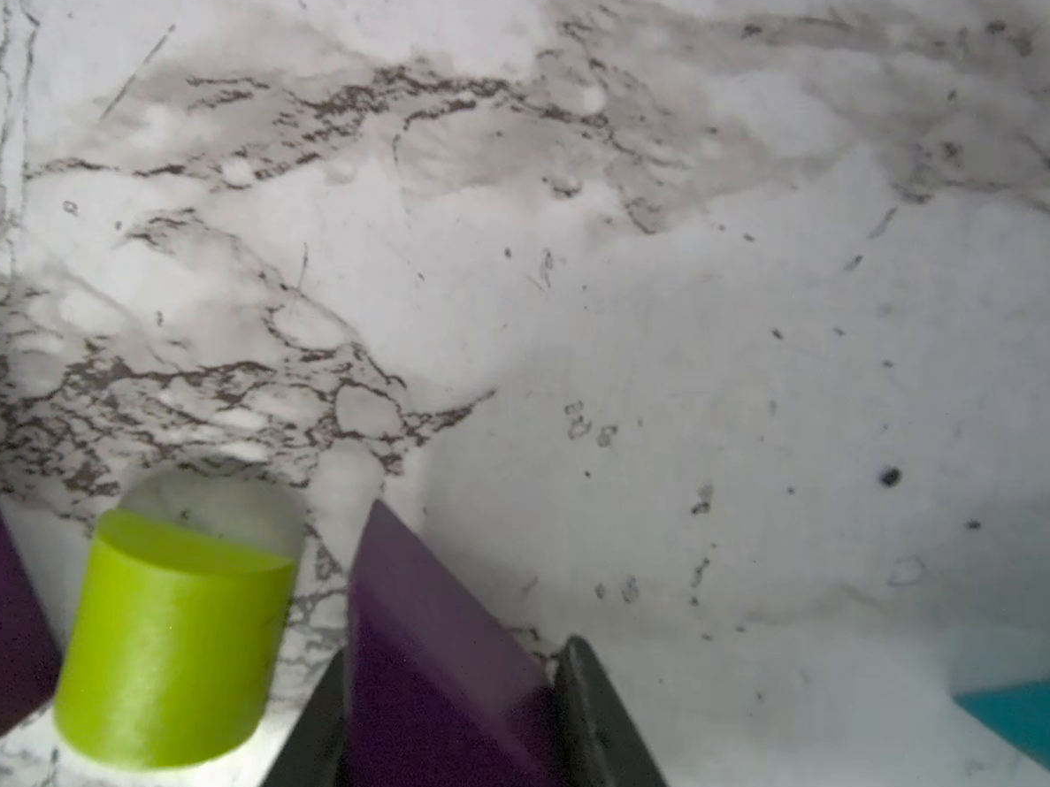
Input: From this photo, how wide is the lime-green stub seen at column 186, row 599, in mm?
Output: 32 mm
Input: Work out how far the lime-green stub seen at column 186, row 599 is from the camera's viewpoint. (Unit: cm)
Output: 9.2 cm
